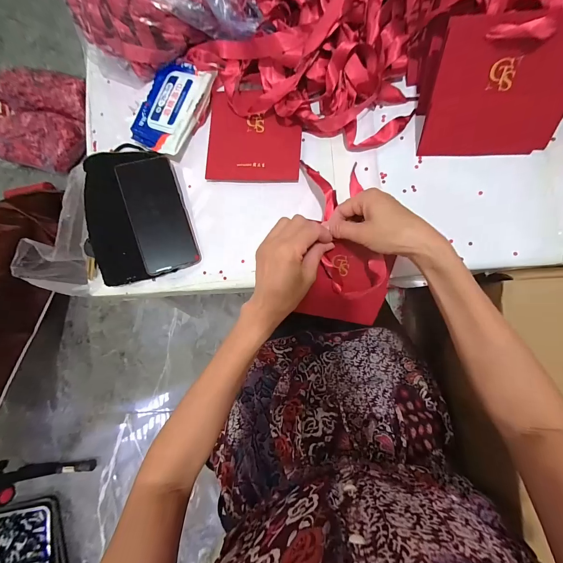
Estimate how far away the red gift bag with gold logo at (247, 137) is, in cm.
41.6
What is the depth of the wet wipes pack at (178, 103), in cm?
42.7
